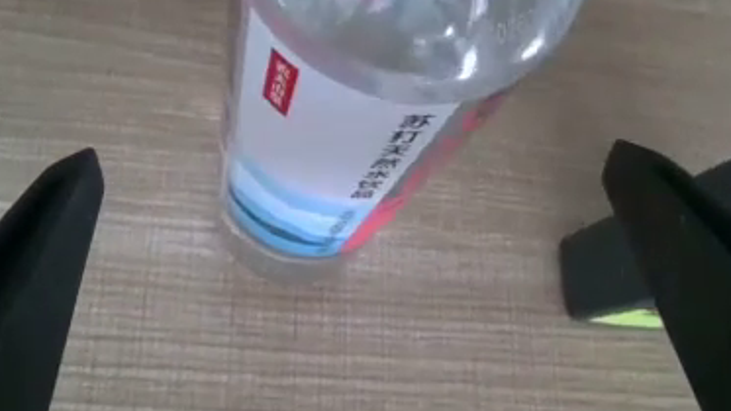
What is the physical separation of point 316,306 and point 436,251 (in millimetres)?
53

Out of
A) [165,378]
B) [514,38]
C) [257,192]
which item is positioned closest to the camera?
[514,38]

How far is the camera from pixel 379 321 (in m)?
0.244

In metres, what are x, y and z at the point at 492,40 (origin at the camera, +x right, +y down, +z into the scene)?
(0.021, -0.028, 0.109)

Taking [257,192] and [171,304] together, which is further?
[171,304]

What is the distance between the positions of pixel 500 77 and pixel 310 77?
1.33 inches

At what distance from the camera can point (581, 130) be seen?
29.0 centimetres

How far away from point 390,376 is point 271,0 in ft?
0.534

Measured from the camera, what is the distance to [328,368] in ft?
0.768

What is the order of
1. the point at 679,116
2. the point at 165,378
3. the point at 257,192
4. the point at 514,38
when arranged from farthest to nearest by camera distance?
the point at 679,116 > the point at 165,378 > the point at 257,192 > the point at 514,38

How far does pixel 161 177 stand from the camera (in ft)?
0.797

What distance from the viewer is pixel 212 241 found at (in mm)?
239

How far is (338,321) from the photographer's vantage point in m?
0.240

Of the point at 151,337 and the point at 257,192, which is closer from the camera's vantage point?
the point at 257,192

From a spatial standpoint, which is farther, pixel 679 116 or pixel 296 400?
pixel 679 116

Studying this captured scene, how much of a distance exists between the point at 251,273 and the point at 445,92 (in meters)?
0.144

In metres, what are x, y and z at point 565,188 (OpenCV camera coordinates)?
(0.083, -0.007, 0.279)

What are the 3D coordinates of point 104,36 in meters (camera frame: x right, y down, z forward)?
(-0.108, -0.071, 0.255)

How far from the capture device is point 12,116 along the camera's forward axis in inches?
9.29

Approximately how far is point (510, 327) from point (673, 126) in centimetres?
12.7

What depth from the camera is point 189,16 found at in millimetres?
266

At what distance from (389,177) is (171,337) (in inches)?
4.79

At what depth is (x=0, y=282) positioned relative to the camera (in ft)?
0.271
